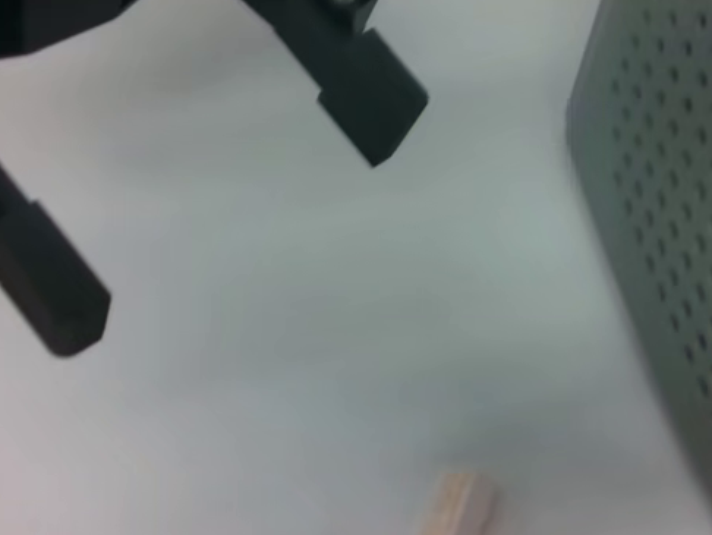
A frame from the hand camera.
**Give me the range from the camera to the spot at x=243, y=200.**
Approx. 13 inches

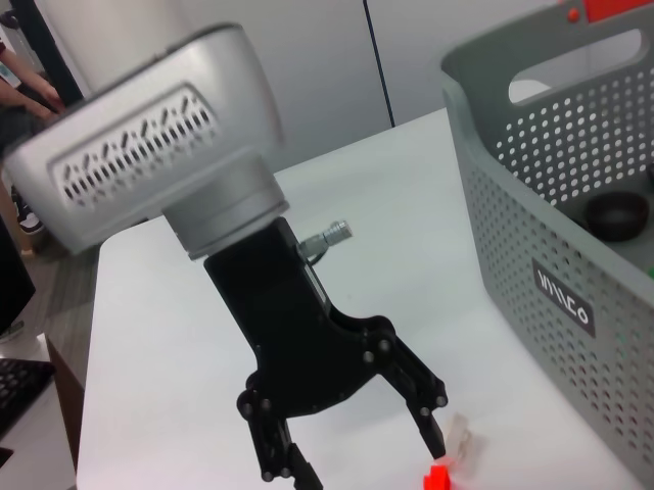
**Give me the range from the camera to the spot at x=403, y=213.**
Approx. 25 inches

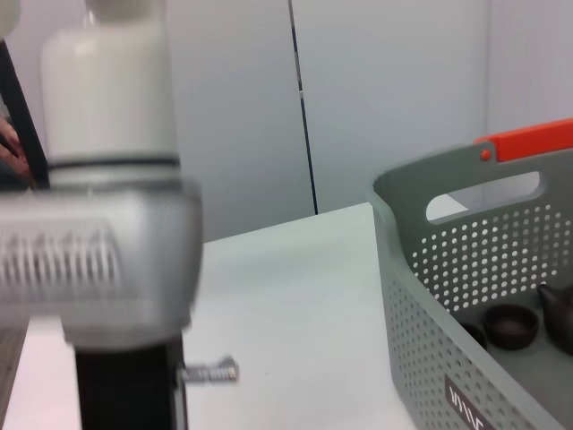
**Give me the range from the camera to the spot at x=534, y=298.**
Approx. 21 inches

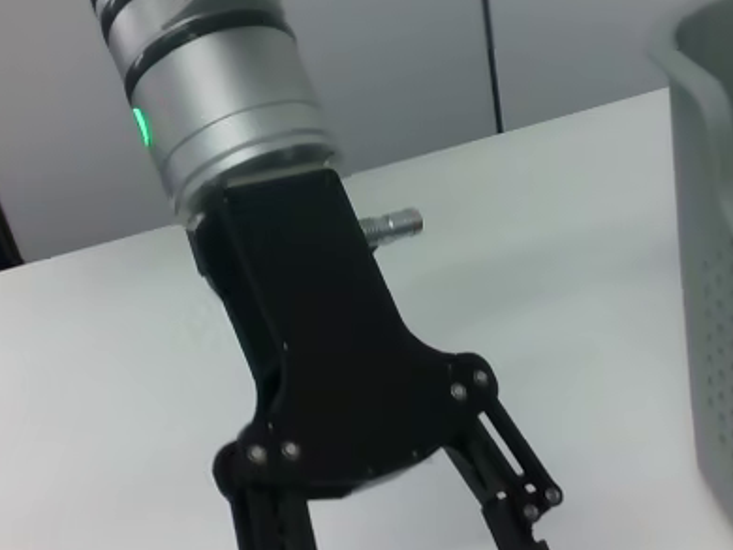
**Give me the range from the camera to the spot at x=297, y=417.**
Approx. 12 inches

